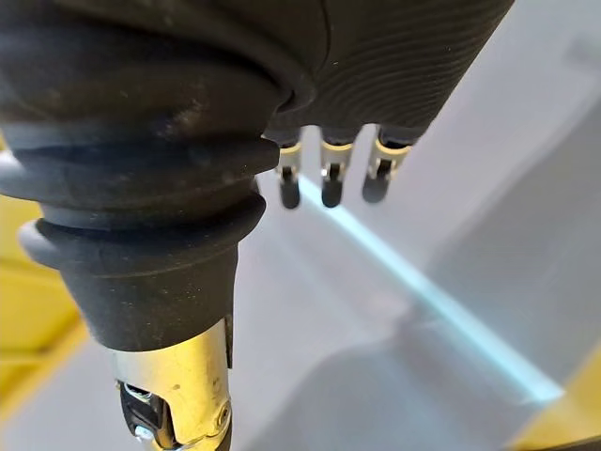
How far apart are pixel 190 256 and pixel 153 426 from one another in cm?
5.6

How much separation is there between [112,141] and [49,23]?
1.8cm

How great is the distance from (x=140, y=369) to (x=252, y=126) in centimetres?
6.9

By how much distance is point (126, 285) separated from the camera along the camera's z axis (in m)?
0.06

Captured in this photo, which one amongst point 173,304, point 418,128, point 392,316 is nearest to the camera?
point 173,304

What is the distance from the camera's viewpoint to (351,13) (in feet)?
0.17

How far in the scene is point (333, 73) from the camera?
7.1 cm

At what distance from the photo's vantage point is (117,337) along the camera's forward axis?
0.07 metres

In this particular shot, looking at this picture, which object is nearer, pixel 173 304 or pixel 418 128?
pixel 173 304

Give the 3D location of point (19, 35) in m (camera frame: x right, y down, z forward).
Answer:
(-0.039, -0.029, 0.039)

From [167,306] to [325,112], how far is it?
7.2 cm

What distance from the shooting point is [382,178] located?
198 millimetres

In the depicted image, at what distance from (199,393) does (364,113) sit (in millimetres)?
98

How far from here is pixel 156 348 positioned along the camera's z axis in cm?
7.4

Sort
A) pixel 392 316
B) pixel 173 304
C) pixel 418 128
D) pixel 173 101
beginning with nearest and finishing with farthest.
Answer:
pixel 173 101 < pixel 173 304 < pixel 418 128 < pixel 392 316

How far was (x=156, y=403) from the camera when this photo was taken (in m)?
0.08

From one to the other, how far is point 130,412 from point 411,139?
0.14m

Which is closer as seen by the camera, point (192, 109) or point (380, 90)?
point (192, 109)

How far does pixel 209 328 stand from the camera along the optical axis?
81 mm

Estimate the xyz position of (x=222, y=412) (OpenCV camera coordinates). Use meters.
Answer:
(-0.024, 0.060, 0.097)

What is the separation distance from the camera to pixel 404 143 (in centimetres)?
13.1

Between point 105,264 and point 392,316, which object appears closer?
point 105,264

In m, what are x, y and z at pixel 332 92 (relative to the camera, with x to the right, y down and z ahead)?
(0.011, -0.040, 0.078)
